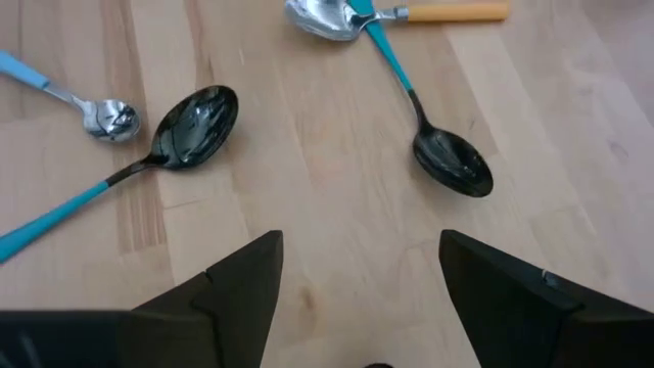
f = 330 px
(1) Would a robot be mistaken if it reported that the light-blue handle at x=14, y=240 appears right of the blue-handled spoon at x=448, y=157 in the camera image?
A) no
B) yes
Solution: B
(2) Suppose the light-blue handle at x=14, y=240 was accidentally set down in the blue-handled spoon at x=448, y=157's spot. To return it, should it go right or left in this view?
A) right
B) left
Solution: B
